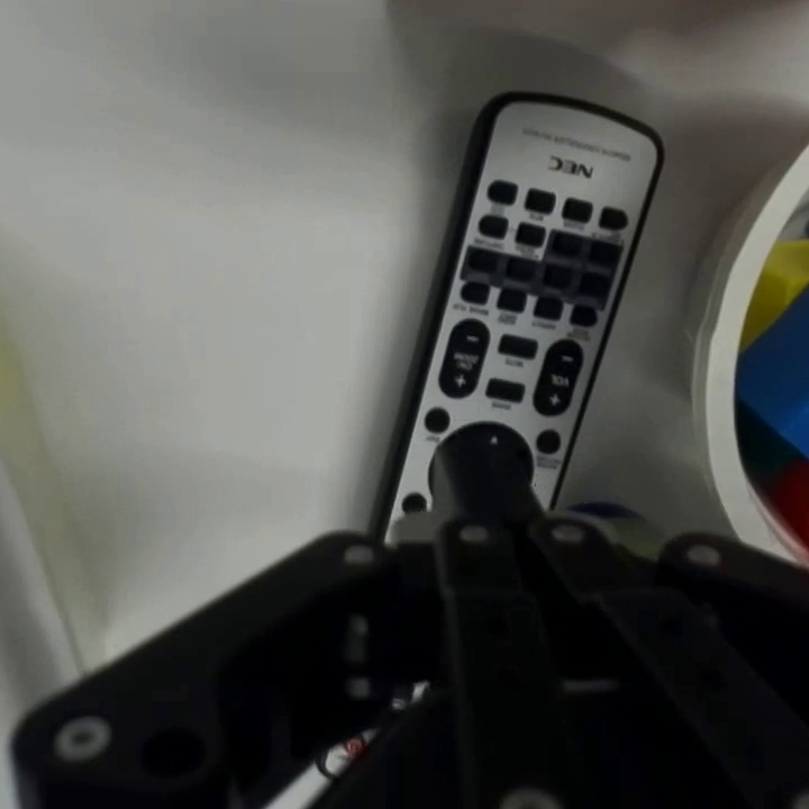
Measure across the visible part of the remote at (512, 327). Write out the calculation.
Physical span ≈ 5.0 cm
Edges: (430, 305), (602, 352)
Span in the image = √((602 - 430)² + (352 - 305)²) = 178 px
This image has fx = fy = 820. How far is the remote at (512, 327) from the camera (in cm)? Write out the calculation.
Distance from the camera = focal length × physical span / span in the image = 820 × 5.0 / 178 = 23.0 cm
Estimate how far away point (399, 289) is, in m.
0.236
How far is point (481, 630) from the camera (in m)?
0.096
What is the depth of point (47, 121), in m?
0.212
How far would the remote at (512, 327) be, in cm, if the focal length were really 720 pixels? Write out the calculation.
Distance from the camera = focal length × physical span / span in the image = 720 × 5.0 / 178 = 20.2 cm
